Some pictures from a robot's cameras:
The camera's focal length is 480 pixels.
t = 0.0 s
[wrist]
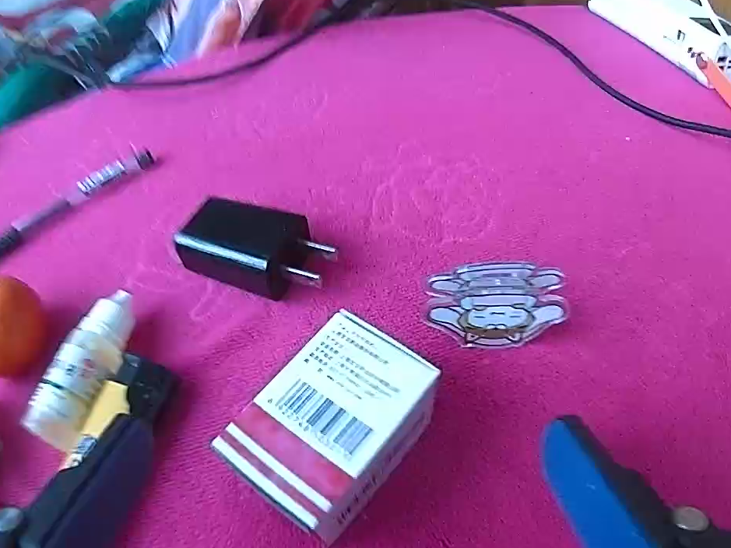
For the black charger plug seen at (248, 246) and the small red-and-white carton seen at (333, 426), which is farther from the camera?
The black charger plug.
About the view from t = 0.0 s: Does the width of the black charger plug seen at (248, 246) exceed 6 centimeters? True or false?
False.
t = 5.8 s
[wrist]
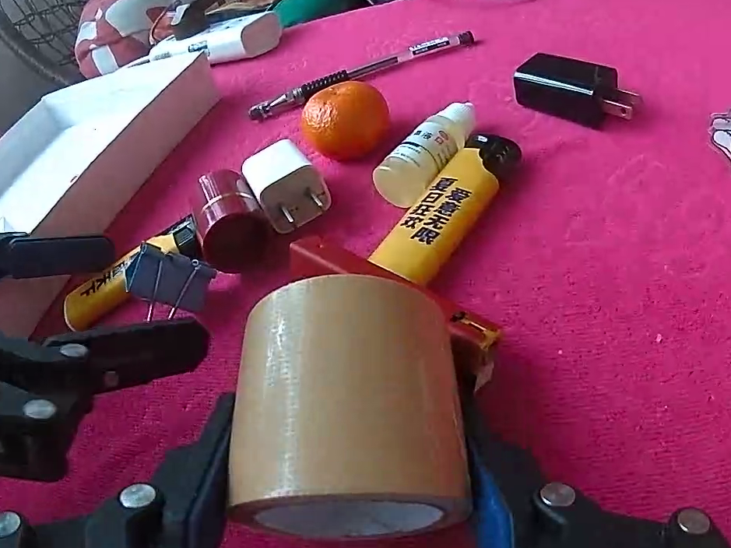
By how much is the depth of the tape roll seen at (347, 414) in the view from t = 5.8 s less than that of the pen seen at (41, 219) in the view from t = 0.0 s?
12.4 centimeters.
